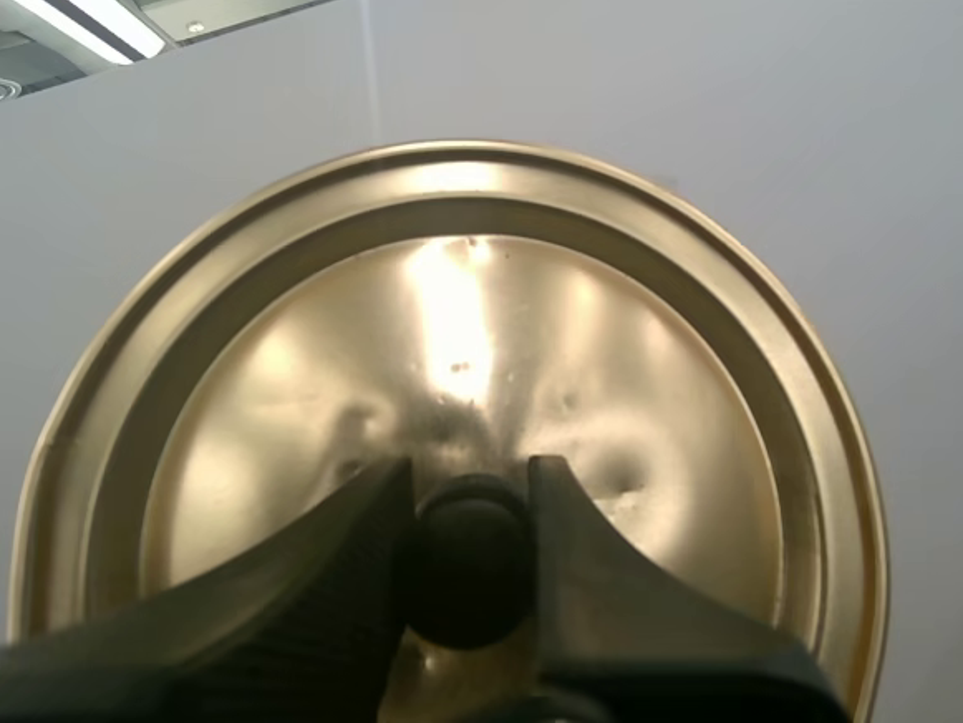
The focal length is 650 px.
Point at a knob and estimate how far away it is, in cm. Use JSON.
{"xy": [469, 566], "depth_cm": 11.1}
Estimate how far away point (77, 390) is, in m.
0.129
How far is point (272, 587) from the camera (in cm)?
7.3
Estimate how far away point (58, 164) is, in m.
0.316
